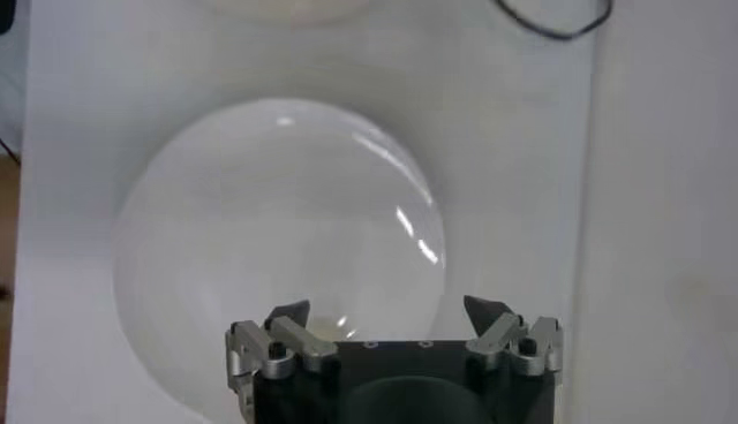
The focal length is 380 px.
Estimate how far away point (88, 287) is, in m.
0.334
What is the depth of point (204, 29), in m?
0.353
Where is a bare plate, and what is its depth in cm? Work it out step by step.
Location: (232, 232)
Opposite edges: (120, 317), (424, 176)
Size in pixels = sqrt((424 - 120)^2 + (317 - 176)^2) = 335 px
Real size ≈ 31.0 cm
Distance from the camera = focal length * real size / size in pixels = 380 * 31.0 / 335 = 35.2 cm
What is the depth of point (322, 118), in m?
0.363
